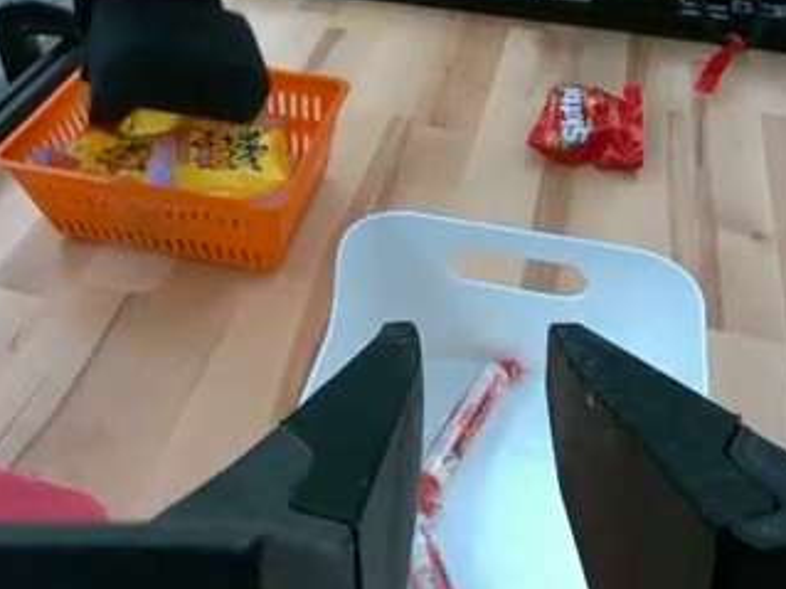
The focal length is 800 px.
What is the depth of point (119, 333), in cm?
37.7
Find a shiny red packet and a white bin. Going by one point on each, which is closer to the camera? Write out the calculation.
Shiny red packet: pixel (590, 121), depth ≈ 47.5 cm
White bin: pixel (501, 531), depth ≈ 30.2 cm
Compare the depths: 30.2 < 47.5
Closer to the camera: white bin
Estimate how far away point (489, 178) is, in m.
0.466
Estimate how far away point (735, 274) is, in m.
0.411
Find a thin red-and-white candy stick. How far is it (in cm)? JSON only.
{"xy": [459, 430], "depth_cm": 32.5}
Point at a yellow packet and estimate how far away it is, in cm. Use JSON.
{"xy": [235, 158], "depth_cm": 41.4}
